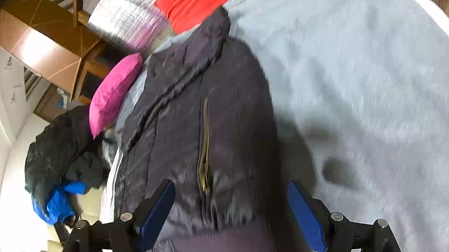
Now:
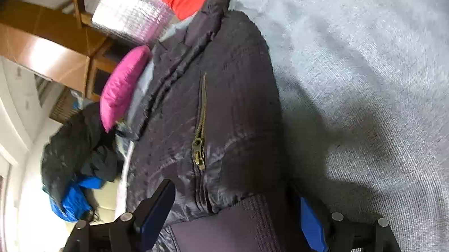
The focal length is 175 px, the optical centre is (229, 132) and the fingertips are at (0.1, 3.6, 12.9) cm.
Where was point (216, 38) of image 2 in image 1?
[217, 65]
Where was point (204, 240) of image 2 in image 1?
out of view
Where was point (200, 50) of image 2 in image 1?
[200, 73]
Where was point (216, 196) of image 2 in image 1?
[225, 217]
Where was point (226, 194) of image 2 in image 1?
[234, 216]
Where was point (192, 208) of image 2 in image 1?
[198, 225]
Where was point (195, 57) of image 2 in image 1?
[194, 79]
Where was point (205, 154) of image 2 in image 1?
[211, 180]
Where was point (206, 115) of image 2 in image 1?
[209, 143]
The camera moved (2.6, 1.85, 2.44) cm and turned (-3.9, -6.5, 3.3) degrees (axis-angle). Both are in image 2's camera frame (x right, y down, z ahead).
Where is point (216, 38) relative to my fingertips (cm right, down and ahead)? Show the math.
In image 1: (217, 65)
Lens distortion: significant, but it mostly cancels in the depth
Without the rotation = (217, 65) rotated by (3.9, 6.5, -3.3) degrees = (233, 51)
Shift in x = 233 - 216 = 17 px
Pixels from centre = 233 - 229 = 4 px
Depth = (focal length * move right - pixels from centre * move ahead) / shift = (175 * 2.6 - 4 * 2.44) / 17 = (455 - 9.76) / 17 = 445.24 / 17 = 26.2 cm
Right of the camera: about -2.2 cm
Down from the camera: about -15.6 cm
From the fingertips = (right, down, depth) - fingertips = (-2.2, -15.6, 26.2) - (0.1, 3.6, 12.9) = (-2.3, -19.2, 13.3) cm
Between the fingers? no
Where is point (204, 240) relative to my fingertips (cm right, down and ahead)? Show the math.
In image 1: out of view, so can't triangulate
Estimated depth: about 13.0 cm
Right of the camera: about -2.2 cm
Down from the camera: about 9.4 cm
From the fingertips = (right, down, depth) - fingertips = (-2.2, 9.4, 13.0) - (0.1, 3.6, 12.9) = (-2.3, 5.8, 0.1) cm
Between the fingers? no
